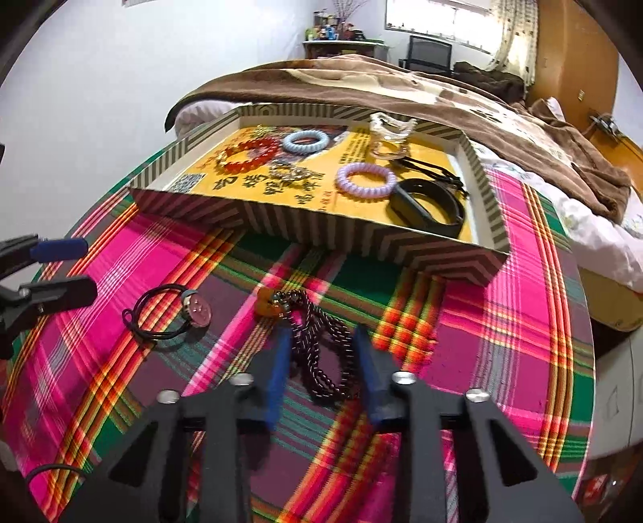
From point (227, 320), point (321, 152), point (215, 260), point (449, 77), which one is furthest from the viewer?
point (449, 77)

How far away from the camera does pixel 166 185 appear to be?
23.2cm

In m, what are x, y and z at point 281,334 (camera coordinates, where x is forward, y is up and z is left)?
(0.111, -0.029, 0.017)

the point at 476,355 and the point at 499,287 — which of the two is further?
the point at 499,287

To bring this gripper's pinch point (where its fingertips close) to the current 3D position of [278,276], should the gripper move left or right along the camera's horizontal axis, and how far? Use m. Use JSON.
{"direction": "left", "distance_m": 0.027}

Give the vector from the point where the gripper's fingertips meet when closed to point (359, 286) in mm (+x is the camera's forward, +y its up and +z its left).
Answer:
(19, 27, -23)

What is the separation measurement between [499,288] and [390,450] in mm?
131

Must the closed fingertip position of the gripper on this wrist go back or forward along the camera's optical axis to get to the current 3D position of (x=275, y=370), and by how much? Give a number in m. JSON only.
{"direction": "back", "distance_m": 0.044}

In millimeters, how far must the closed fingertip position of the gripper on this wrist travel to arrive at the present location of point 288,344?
26

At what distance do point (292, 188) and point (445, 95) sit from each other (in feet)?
3.377

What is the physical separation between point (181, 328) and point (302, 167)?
180 millimetres

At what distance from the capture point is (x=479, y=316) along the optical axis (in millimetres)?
131

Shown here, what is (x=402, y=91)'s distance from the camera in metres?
0.679

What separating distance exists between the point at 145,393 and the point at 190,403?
0.237ft

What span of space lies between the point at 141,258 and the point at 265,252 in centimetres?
11.1

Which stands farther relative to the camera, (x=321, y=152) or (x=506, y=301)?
(x=321, y=152)

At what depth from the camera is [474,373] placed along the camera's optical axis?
10.9cm

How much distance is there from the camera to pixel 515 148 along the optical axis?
0.481 m

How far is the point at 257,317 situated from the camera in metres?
0.137

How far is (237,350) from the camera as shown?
0.124 m

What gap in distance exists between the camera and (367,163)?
0.215 meters

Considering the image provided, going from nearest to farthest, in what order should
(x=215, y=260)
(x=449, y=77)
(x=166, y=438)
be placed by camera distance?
1. (x=166, y=438)
2. (x=215, y=260)
3. (x=449, y=77)

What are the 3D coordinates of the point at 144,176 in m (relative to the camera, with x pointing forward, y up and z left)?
(0.198, 0.099, 0.184)

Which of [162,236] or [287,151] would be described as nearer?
[162,236]

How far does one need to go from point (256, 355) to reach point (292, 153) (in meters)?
0.223

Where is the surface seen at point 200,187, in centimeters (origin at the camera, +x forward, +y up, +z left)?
(21.8, 8.2, 11.9)

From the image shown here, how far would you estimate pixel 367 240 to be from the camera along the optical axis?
5.66 inches
